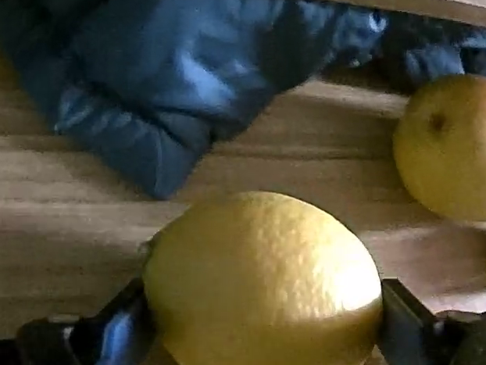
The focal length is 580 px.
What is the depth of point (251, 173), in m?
0.197
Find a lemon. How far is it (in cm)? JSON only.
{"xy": [261, 292], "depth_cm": 12.2}
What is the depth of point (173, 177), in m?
0.181
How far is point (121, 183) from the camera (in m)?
0.180
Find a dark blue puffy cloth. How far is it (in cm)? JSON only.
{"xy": [148, 73], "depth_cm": 16.2}
